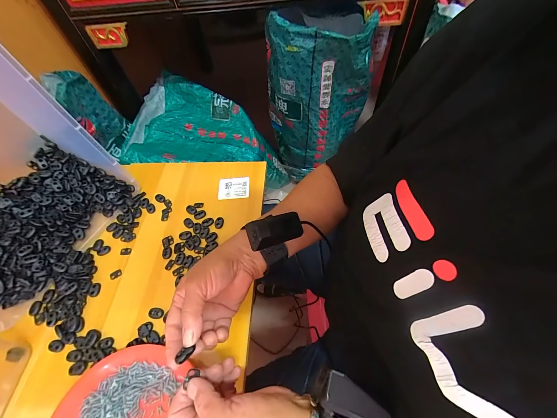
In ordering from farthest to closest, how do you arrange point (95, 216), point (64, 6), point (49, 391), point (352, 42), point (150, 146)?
1. point (150, 146)
2. point (64, 6)
3. point (352, 42)
4. point (95, 216)
5. point (49, 391)

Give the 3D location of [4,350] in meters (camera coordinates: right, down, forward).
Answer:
(-0.394, 0.203, 0.364)

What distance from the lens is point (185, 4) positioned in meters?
0.593

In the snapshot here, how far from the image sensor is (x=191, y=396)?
0.763 ft

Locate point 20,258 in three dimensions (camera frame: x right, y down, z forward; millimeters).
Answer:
(-404, 77, 397)

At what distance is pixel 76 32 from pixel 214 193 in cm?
62.7

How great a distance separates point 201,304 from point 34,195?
0.413 meters

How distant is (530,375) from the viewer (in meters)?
0.140

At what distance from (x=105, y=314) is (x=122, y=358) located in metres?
0.086

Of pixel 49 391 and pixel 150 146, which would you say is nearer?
pixel 49 391

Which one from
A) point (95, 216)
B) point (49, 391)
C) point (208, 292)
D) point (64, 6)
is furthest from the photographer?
point (64, 6)

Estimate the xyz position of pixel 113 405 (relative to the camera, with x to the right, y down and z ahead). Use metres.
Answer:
(-0.202, 0.240, 0.310)

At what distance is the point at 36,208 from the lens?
0.438 metres

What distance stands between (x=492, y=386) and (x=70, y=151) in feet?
2.110

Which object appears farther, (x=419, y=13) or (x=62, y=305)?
(x=419, y=13)

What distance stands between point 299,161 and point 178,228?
0.592 meters

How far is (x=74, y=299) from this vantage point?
387 mm

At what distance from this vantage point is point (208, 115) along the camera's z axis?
36.38 inches

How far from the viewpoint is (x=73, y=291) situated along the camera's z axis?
390 millimetres

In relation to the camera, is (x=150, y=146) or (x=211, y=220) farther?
(x=150, y=146)

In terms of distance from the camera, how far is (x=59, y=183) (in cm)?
46.4

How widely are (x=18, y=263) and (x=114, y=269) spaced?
0.139 metres

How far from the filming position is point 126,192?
479 mm
